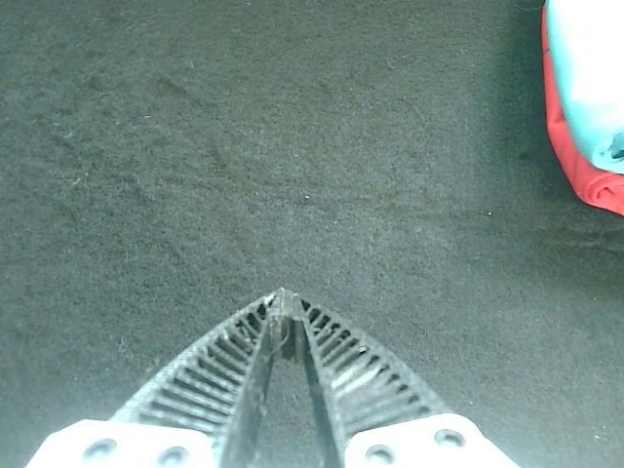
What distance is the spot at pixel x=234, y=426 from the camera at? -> 83 mm
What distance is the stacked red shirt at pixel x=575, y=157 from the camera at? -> 176 mm
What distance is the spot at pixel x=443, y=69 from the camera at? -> 211 mm
